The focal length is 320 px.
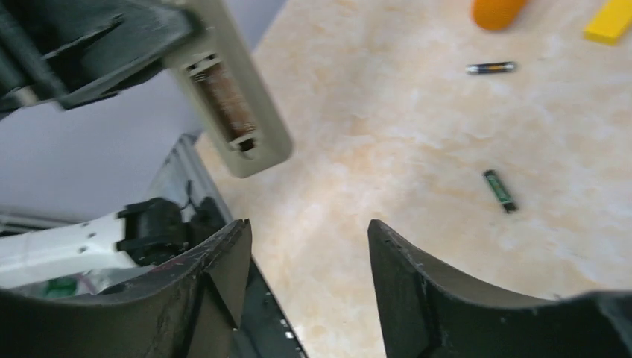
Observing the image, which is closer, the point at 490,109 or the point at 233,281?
the point at 233,281

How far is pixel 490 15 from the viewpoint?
31.5 centimetres

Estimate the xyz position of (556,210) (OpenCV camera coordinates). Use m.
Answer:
(0.200, 0.025, 0.265)

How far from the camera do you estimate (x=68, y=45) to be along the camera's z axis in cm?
17.2

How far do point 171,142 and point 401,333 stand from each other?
2.385ft

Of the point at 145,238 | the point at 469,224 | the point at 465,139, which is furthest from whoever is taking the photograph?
the point at 145,238

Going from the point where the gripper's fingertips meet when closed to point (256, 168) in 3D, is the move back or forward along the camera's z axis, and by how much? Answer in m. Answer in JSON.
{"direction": "forward", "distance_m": 0.067}

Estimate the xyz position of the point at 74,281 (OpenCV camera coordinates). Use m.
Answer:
(-0.506, 0.210, 0.665)

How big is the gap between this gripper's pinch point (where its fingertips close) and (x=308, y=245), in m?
0.28

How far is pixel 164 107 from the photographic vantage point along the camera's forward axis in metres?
0.66

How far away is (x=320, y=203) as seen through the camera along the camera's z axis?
0.42 m

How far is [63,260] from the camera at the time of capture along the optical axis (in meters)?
0.39

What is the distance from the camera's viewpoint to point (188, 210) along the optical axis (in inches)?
24.13

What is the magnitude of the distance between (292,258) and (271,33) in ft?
1.38

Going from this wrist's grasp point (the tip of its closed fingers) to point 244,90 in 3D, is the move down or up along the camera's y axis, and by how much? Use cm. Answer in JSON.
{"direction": "up", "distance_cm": 7.5}

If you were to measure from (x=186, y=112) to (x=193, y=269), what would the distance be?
2.231 feet

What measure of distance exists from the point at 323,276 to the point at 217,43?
293mm

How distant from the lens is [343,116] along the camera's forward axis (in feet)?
1.44

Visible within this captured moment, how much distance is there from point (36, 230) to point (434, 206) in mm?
756

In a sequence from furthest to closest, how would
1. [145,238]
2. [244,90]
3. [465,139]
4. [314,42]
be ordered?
[314,42] → [145,238] → [465,139] → [244,90]

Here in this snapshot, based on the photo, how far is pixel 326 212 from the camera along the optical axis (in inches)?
16.28

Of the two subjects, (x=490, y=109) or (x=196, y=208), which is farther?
(x=196, y=208)

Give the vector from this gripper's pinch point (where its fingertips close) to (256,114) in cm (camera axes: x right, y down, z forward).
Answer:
(-3.3, -6.2, 5.1)

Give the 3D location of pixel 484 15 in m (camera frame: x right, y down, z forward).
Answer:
(0.169, -0.166, 0.319)

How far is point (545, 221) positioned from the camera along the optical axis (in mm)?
268

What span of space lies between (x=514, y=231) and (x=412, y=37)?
0.850ft

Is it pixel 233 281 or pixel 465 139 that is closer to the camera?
pixel 233 281
